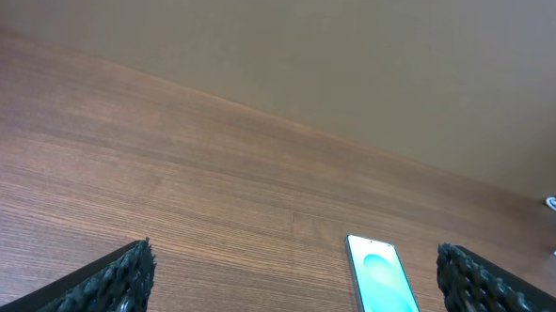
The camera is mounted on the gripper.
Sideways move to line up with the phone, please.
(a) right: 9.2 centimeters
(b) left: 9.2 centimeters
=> a
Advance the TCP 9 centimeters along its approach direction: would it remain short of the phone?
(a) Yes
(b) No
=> a
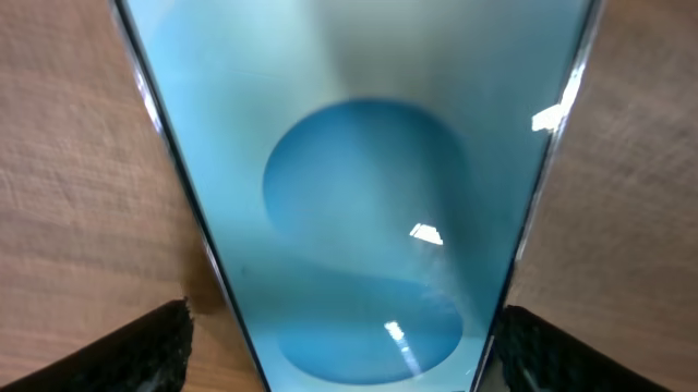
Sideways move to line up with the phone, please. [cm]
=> right: 0.3 centimeters
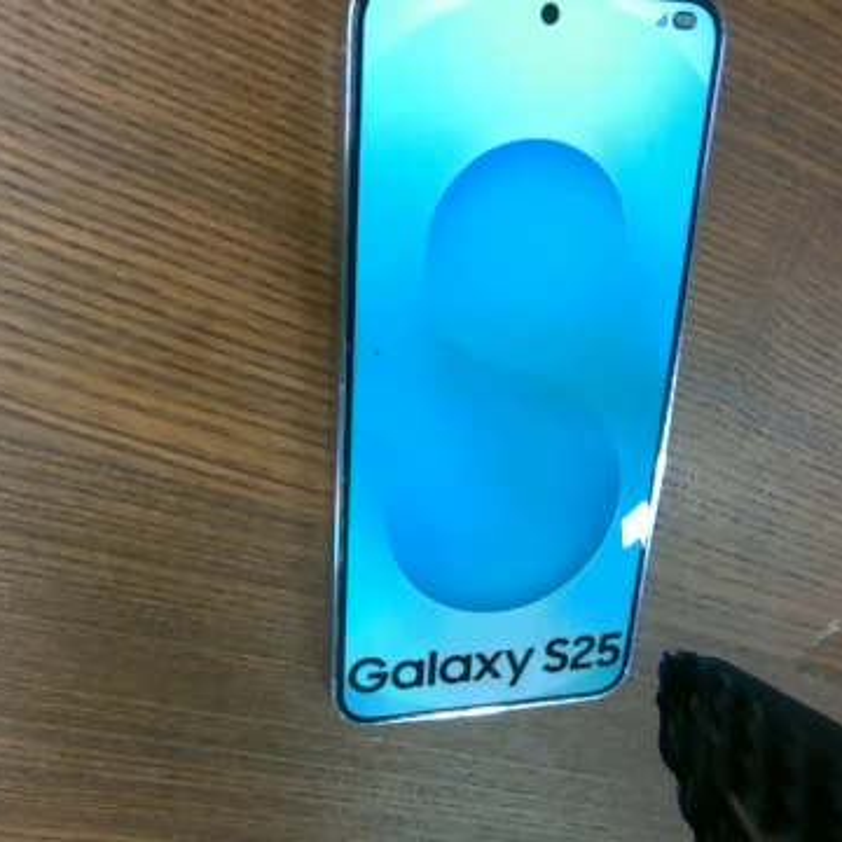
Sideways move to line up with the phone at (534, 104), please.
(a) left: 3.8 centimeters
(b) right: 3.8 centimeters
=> b
